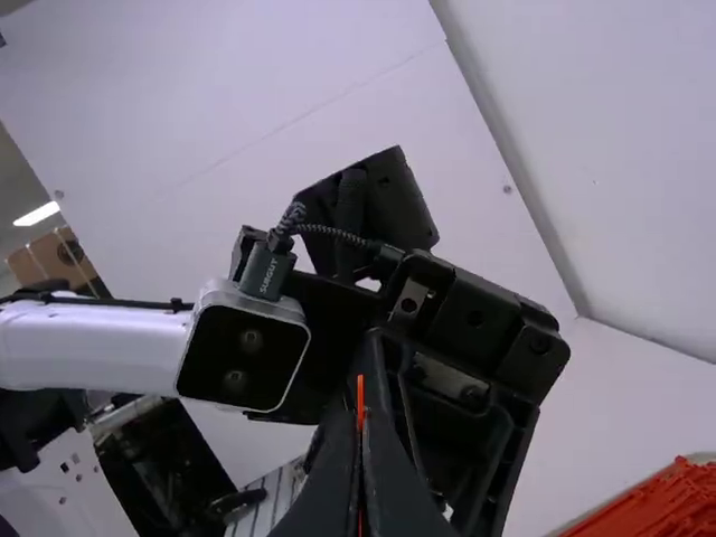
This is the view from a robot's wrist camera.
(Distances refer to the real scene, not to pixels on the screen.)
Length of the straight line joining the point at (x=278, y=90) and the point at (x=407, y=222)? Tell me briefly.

Around 26.1 inches.

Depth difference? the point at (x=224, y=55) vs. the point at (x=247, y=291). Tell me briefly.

The point at (x=224, y=55) is farther by 24.2 inches.

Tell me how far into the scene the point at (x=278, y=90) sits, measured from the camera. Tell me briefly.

That's 31.2 inches.

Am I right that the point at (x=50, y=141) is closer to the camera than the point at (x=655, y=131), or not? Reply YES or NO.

NO.

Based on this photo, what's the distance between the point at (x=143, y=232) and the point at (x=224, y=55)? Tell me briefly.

My estimate is 13.8 inches.

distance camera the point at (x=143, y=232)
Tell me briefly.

31.5 inches or so.

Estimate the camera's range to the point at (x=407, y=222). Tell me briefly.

It's about 9.1 inches away.

